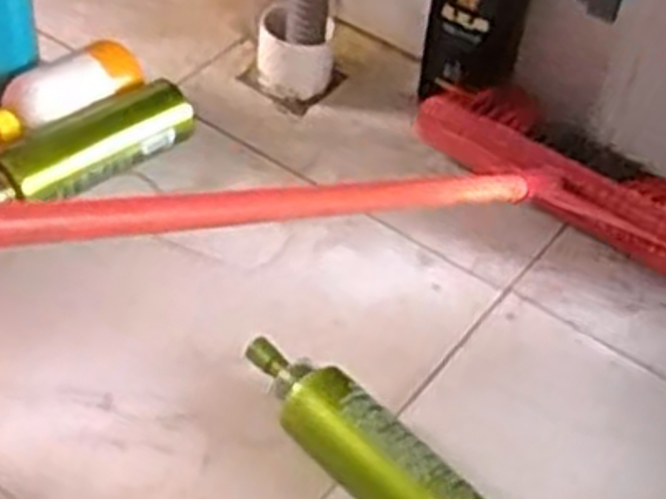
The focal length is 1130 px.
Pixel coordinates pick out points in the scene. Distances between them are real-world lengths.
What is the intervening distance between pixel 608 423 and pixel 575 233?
20.6 centimetres

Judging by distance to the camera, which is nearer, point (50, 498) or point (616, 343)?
point (50, 498)

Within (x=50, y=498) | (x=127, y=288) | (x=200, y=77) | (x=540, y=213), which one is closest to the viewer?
(x=50, y=498)

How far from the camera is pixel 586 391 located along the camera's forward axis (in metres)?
0.91

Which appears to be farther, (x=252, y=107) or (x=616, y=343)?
(x=252, y=107)

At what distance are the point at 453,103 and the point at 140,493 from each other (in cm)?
48.2

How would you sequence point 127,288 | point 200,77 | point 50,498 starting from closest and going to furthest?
point 50,498, point 127,288, point 200,77

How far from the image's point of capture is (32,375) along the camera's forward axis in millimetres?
879

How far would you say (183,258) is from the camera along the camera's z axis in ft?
3.21

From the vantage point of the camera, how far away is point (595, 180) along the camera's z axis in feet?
3.22

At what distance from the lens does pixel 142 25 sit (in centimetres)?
121.5

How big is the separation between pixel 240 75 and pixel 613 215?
43.0 cm

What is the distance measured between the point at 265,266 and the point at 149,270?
0.327ft

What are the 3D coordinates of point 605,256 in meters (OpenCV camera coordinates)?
(0.246, 0.007, 1.012)

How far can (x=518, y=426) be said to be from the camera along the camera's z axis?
876 mm

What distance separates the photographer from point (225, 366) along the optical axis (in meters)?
0.89

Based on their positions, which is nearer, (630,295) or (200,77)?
(630,295)

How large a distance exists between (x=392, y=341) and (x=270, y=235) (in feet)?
0.51

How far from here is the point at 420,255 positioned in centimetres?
100.8

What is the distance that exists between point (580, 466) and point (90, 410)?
37.4 centimetres

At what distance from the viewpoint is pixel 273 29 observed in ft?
3.70

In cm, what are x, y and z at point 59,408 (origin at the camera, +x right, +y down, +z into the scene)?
(-20.6, 12.0, 85.7)

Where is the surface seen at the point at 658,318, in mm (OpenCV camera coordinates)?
(281, 60, 966)
